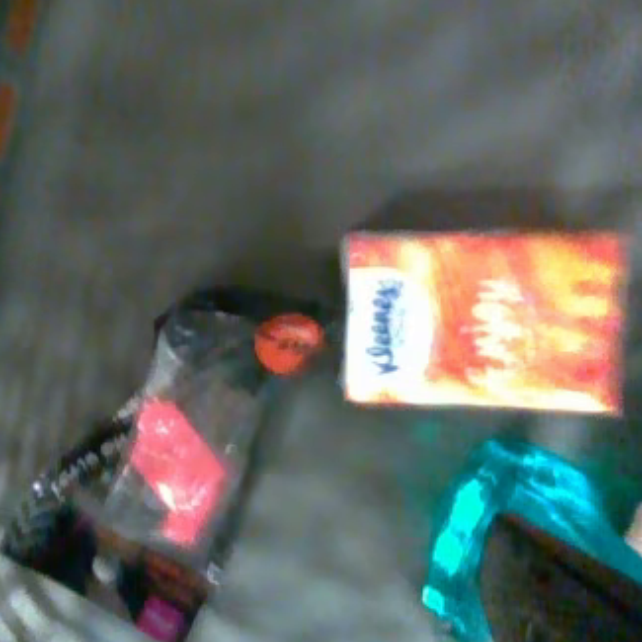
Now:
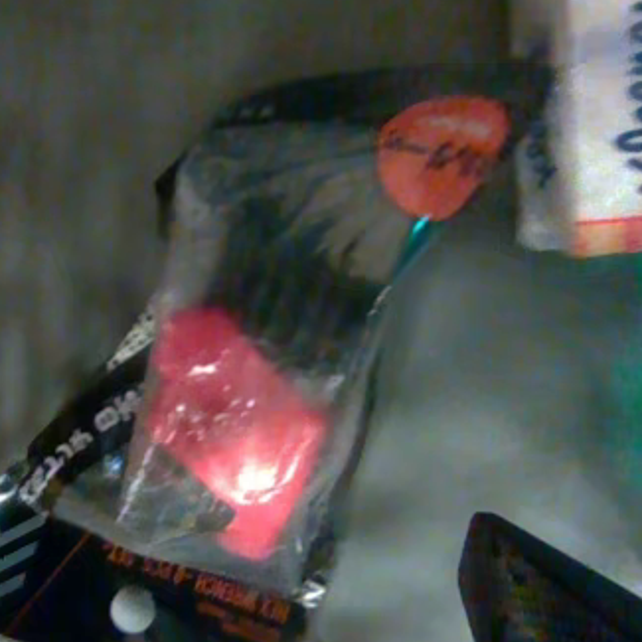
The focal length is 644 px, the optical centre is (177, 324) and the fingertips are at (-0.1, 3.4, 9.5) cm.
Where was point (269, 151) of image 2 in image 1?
[207, 325]
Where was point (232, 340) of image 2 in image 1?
[179, 417]
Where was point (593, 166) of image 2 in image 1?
[357, 360]
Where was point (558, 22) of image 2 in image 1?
[346, 290]
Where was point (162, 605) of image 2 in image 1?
[124, 566]
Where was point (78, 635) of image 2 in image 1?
[71, 575]
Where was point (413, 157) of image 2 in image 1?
[271, 341]
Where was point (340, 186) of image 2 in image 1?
[237, 349]
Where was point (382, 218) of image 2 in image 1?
[255, 369]
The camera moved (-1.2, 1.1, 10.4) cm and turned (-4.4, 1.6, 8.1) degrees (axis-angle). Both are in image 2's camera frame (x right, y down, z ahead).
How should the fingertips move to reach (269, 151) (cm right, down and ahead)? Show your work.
Match in image 1: (207, 325)
Lens distortion: small
Without the rotation = (207, 325) rotated by (4.4, -1.6, -8.1) degrees = (185, 273)
Disparity in y = 273 - 151 = 122 px
Pixels from centre = 273 - 324 = -51 px
Depth = (focal length · move down - pixels from centre · move ahead) / disparity = (644 · 1.1 - (-51) · 10.4) / 122 = (708.4 - (-530.4)) / 122 = 1238.8 / 122 = 10.2 cm
Right of the camera = (x - centre x) · depth / focal length = (269 - 177) · 10.2 / 644 = 1.5 cm
Down from the camera = (y - centre y) · depth / focal length = (151 - 324) · 10.2 / 644 = -2.7 cm
From the fingertips = (right, down, depth) - fingertips = (1.5, -2.7, 10.2) - (-0.1, 3.4, 9.5) = (1.6, -6.1, 0.7) cm
Would the fingertips close on that exact spot? no
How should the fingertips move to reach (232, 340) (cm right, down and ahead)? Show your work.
Match in image 1: (179, 417)
Lens distortion: small
Without the rotation = (179, 417) rotated by (4.4, -1.6, -8.1) degrees = (171, 367)
Disparity in x = 171 - 232 = -61 px
Pixels from centre = 171 - 177 = -6 px
Depth = (focal length · move right - pixels from centre · move ahead) / disparity = (644 · (-1.2) - (-6) · 10.4) / (-61) = (-772.8 - (-62.4)) / (-61) = -710.4 / (-61) = 11.6 cm
Right of the camera = (x - centre x) · depth / focal length = (232 - 177) · 11.6 / 644 = 1.0 cm
Down from the camera = (y - centre y) · depth / focal length = (340 - 324) · 11.6 / 644 = 0.3 cm
From the fingertips = (right, down, depth) - fingertips = (1.0, 0.3, 11.6) - (-0.1, 3.4, 9.5) = (1.1, -3.1, 2.1) cm
Would the fingertips close on that exact spot? no
